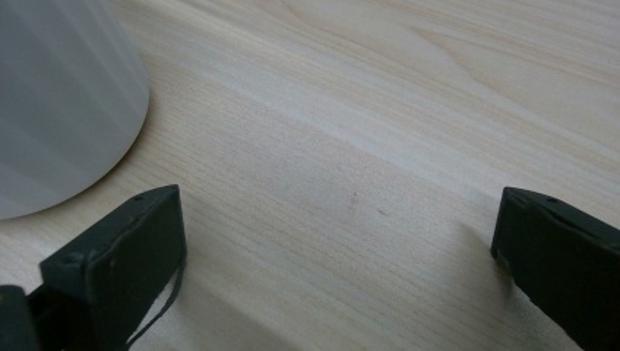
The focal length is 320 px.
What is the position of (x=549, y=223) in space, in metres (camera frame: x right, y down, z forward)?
(0.051, 0.010, 0.067)

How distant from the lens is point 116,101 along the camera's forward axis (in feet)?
0.335

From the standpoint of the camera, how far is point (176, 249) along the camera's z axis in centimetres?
7.9

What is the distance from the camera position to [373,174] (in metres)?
0.111

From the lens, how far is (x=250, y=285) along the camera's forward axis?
0.311 feet

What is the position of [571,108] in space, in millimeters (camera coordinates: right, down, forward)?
(103, -26, 124)

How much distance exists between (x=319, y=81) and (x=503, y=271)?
94 millimetres

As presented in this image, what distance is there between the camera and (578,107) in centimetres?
12.4

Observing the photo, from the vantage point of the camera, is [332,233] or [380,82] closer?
[332,233]

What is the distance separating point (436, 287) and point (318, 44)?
108 mm

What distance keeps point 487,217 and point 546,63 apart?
0.081 meters

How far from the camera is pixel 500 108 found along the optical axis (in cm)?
12.4

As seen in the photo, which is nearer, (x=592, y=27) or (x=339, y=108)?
(x=339, y=108)

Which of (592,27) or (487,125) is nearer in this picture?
(487,125)

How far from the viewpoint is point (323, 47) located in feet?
0.457

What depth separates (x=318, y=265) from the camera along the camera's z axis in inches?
3.83

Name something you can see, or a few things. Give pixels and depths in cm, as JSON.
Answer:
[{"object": "mug", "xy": [59, 103], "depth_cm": 8.4}]
